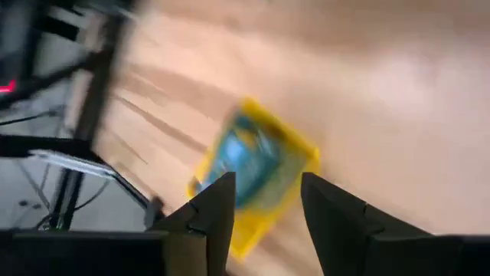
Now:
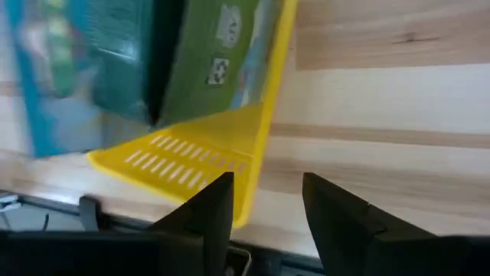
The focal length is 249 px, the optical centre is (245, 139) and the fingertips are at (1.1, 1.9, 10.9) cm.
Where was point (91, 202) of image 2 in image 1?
[159, 203]
